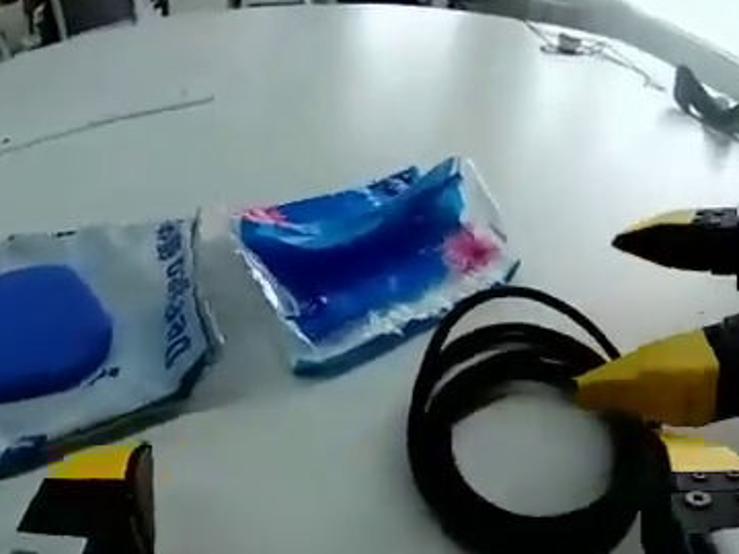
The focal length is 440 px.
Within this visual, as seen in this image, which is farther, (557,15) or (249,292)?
(557,15)

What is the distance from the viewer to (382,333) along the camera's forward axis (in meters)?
0.186

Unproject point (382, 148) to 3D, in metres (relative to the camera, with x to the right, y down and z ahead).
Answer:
(0.010, -0.098, 0.324)

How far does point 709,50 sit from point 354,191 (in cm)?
204.0

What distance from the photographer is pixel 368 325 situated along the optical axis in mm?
188

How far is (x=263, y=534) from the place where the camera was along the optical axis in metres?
0.123

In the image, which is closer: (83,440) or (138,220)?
(83,440)

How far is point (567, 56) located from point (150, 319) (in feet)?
2.958

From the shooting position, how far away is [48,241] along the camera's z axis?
0.622 ft

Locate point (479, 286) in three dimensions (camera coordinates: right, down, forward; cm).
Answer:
(5.6, 0.5, 21.7)

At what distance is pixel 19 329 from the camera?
0.150 metres

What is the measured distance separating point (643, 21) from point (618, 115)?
174.7 cm

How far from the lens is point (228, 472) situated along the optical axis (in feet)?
0.453

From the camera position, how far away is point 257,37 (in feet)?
1.872

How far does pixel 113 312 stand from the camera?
0.172 m

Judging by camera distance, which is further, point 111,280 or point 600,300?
point 600,300

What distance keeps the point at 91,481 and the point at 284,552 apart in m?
0.070
